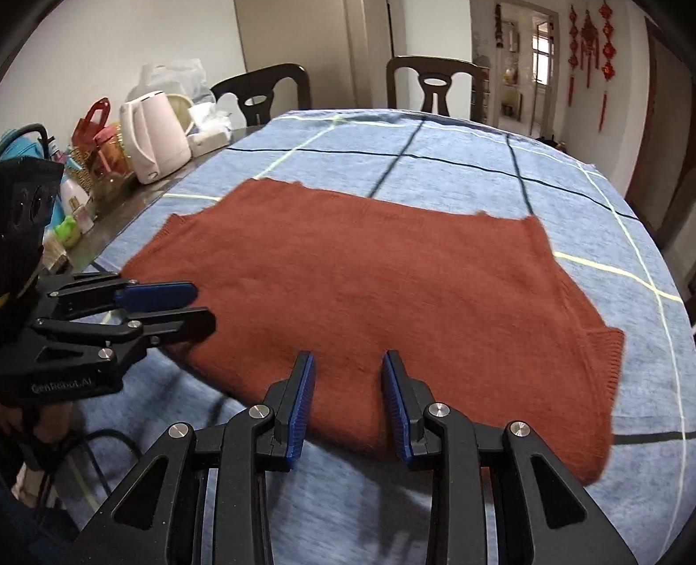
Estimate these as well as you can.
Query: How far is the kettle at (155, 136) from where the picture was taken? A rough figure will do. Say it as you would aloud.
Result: four hundred eight millimetres
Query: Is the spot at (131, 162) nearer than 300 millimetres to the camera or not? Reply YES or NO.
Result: NO
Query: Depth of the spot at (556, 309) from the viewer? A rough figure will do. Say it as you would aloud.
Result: one hundred thirty-five millimetres
